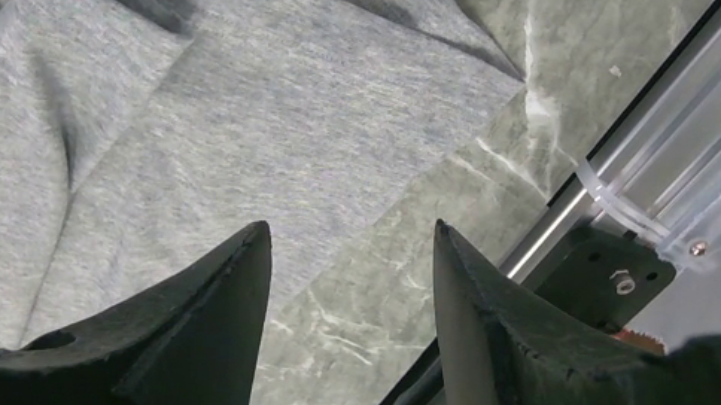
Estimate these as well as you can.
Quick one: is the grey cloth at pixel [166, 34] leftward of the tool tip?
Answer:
yes
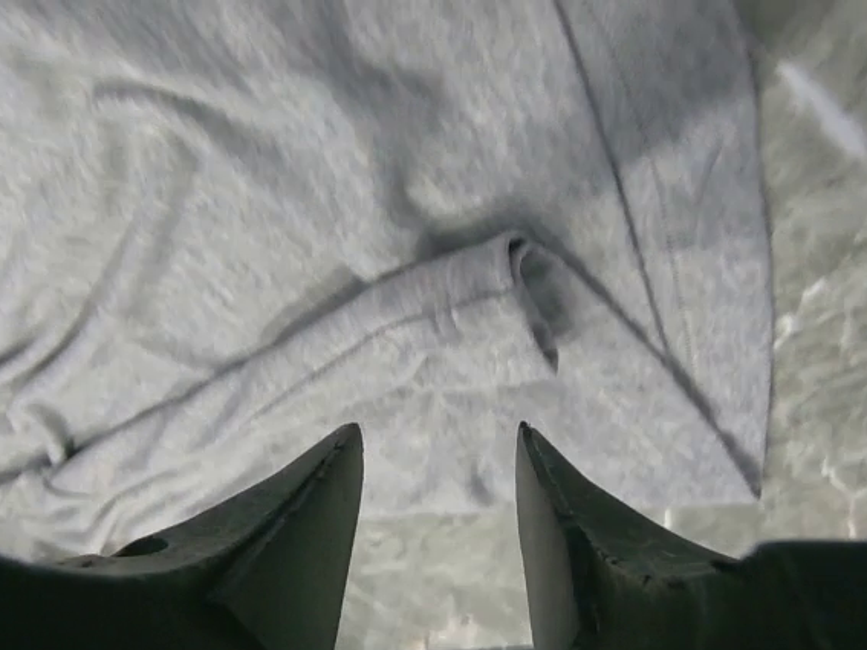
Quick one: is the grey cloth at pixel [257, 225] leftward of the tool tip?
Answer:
yes
